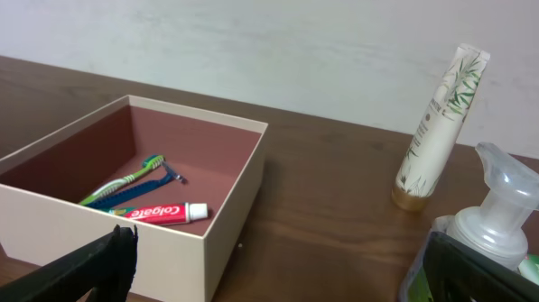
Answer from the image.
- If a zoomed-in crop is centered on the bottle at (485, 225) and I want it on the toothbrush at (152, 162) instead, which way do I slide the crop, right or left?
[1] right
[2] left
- [2]
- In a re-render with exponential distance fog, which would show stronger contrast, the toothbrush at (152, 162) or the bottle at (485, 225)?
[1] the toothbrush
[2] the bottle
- [2]
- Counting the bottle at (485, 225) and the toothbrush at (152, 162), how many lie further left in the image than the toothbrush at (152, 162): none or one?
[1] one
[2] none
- [2]
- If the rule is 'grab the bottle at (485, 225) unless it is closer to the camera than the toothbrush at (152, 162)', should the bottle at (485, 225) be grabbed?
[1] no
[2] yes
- [1]
